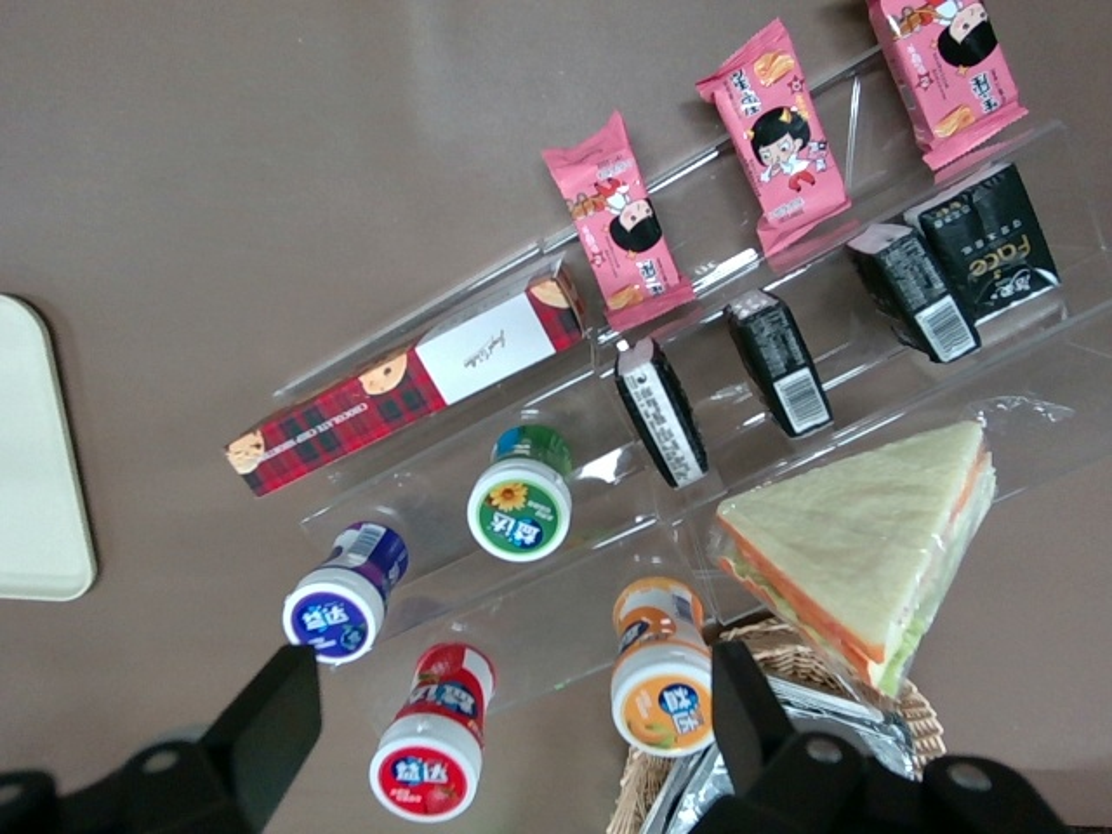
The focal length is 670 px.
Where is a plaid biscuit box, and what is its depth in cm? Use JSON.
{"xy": [504, 334], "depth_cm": 38.6}
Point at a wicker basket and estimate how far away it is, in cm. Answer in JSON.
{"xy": [774, 642], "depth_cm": 50.9}
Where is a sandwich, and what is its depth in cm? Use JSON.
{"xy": [852, 546], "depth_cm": 30.0}
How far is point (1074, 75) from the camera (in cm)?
42.8
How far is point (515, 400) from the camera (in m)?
0.490
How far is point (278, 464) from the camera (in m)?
0.420
